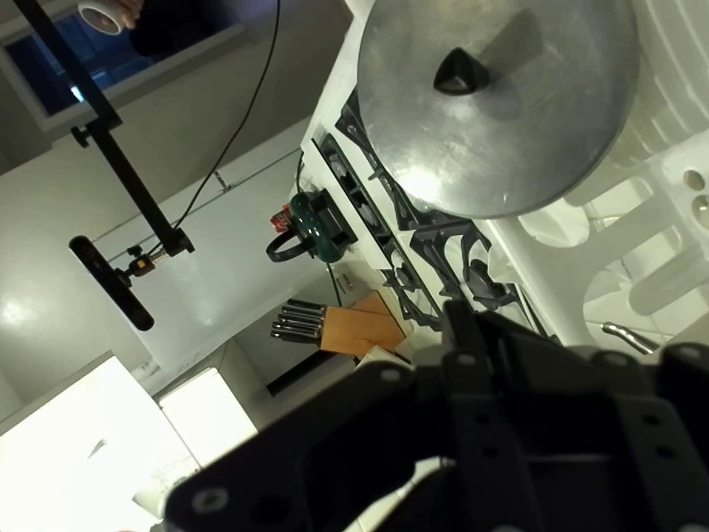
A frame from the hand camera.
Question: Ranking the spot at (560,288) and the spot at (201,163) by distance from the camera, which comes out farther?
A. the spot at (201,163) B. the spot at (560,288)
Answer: A

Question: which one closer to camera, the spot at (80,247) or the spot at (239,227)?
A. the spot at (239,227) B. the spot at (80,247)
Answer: B

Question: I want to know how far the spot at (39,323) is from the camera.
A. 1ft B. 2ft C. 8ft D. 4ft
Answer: C

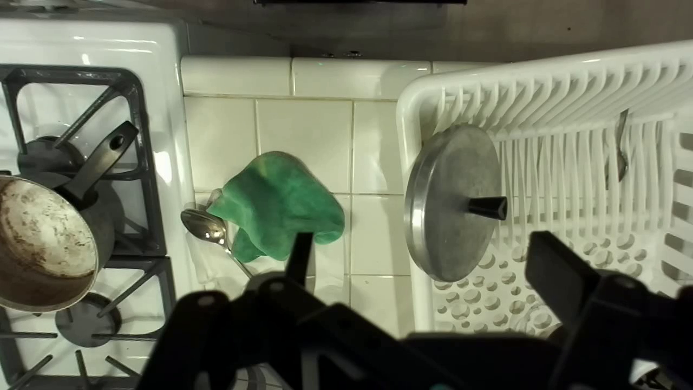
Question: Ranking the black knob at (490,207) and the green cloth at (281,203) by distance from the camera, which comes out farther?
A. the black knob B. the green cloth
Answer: B

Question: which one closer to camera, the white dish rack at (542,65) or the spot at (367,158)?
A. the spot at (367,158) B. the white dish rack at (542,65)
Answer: B

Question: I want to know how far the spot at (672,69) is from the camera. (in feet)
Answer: 1ft

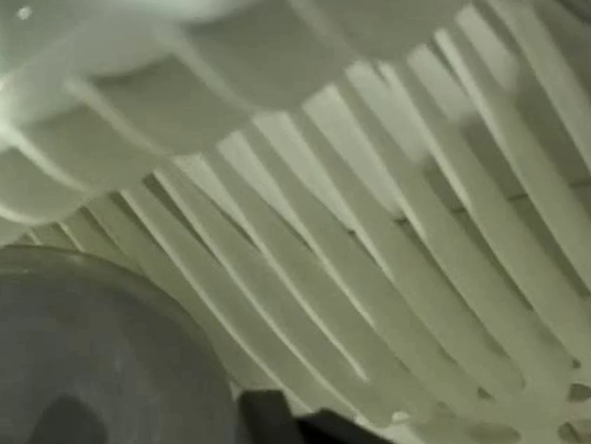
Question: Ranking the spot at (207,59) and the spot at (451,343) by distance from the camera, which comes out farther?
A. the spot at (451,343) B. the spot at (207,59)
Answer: A

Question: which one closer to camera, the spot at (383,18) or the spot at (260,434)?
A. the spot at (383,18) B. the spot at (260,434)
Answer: A

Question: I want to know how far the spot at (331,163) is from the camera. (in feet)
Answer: 1ft

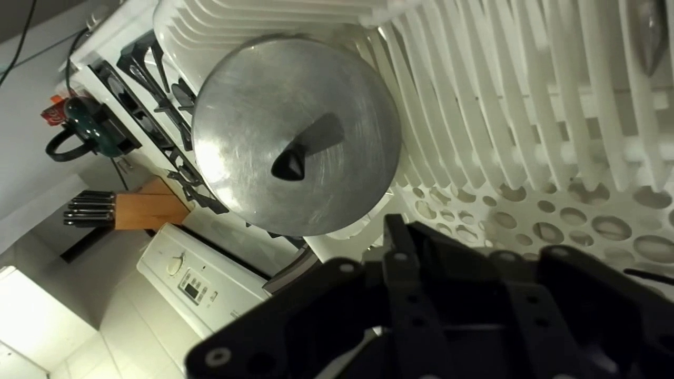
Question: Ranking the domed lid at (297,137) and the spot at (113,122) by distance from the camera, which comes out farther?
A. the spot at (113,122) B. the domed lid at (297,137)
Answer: A

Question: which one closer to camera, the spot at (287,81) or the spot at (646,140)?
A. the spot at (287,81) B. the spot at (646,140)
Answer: B

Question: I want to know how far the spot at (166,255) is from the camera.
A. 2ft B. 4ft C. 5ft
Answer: B

